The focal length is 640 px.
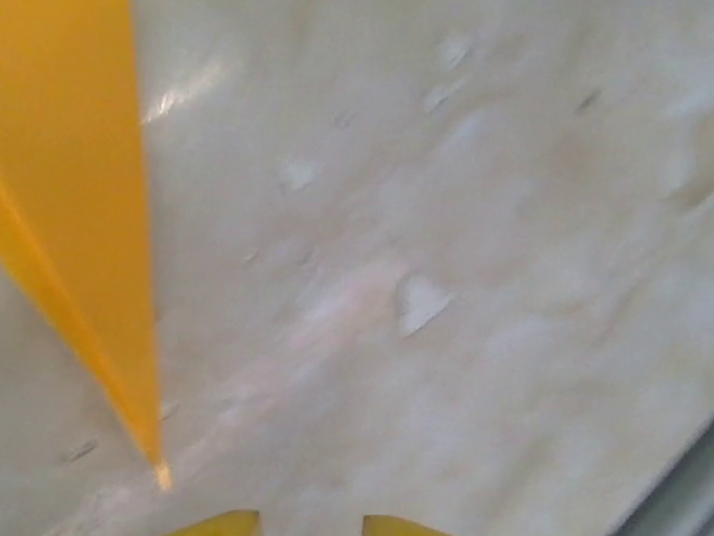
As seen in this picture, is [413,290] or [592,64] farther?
[592,64]

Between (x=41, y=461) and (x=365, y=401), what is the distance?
69 mm

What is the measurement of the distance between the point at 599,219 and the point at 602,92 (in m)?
0.033

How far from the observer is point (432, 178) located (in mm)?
150

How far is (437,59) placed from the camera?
147mm

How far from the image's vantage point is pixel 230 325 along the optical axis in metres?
0.129

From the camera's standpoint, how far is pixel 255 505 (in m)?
0.135

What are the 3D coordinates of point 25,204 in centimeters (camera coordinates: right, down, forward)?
(-5.7, -1.1, 10.7)

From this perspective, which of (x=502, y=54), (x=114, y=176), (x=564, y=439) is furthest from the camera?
(x=564, y=439)

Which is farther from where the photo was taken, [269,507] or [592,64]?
[592,64]

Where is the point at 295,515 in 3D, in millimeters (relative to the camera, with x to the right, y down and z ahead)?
(-14, 56, 140)

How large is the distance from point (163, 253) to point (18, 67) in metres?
0.040

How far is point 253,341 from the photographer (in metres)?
0.131

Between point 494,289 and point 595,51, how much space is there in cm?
6.6

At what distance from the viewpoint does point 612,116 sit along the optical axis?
176mm

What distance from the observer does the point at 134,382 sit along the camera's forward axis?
0.119 meters

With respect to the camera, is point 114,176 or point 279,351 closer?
point 114,176

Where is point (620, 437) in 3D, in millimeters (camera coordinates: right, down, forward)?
(77, 50, 192)

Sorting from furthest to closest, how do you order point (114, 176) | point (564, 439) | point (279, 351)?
point (564, 439), point (279, 351), point (114, 176)

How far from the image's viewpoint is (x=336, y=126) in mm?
136

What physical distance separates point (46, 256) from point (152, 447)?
42 millimetres

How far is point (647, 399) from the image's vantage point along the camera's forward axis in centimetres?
19.6

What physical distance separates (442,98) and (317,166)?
1.38 inches
